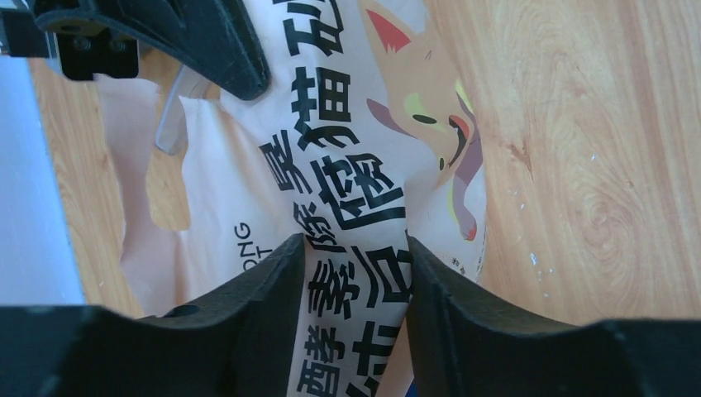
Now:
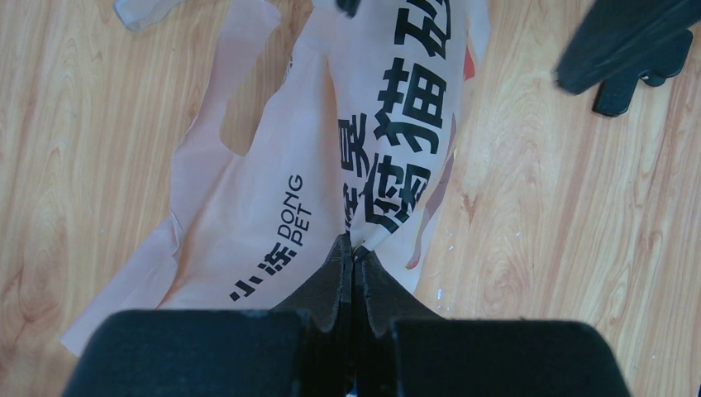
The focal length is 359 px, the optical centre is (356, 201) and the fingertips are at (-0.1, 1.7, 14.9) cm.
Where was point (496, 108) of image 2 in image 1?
[500, 41]
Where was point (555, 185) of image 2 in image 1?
[612, 83]
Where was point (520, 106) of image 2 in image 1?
[525, 23]
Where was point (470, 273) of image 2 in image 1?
[558, 223]
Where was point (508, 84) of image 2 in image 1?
[501, 9]
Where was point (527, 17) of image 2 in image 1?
out of view
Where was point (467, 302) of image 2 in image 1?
[569, 255]
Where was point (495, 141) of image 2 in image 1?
[515, 74]
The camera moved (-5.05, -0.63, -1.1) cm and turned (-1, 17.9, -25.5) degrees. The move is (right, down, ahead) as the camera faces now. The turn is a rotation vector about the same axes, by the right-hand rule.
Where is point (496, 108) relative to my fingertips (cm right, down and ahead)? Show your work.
Match in image 1: (500, 41)
Lens distortion: small
With the camera's turn undone = (500, 41) rotated by (1, -17.9, 25.5) degrees = (435, 97)
Parallax in x = 435 - 496 = -61 px
Pixels from centre = 435 - 356 = 79 px
Depth = (focal length * move right - pixels from centre * move ahead) / parallax = (359 * (-5.05) - 79 * (-1.1)) / (-61) = (-1812.95 - (-86.9)) / (-61) = -1726.05 / (-61) = 28.3 cm
Right of the camera = (x - centre x) * depth / focal length = (496 - 356) * 28.3 / 359 = 11.0 cm
Down from the camera = (y - centre y) * depth / focal length = (108 - 201) * 28.3 / 359 = -7.3 cm
Offset = (right, down, depth) - fingertips = (11.0, -7.3, 28.3) - (-0.1, 1.7, 14.9) = (11.1, -9.0, 13.4) cm
Between the fingers? no
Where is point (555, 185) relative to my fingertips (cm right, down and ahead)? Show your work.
Match in image 1: (612, 83)
Lens distortion: small
With the camera's turn undone = (612, 83) rotated by (1, -17.9, 25.5) degrees = (495, 176)
Parallax in x = 495 - 555 = -60 px
Pixels from centre = 495 - 356 = 139 px
Depth = (focal length * move right - pixels from centre * move ahead) / parallax = (359 * (-5.05) - 139 * (-1.1)) / (-60) = (-1812.95 - (-152.9)) / (-60) = -1660.05 / (-60) = 27.7 cm
Right of the camera: about 15.5 cm
Down from the camera: about -1.3 cm
Offset = (right, down, depth) - fingertips = (15.5, -1.3, 27.7) - (-0.1, 1.7, 14.9) = (15.6, -3.0, 12.8) cm
Between the fingers? no
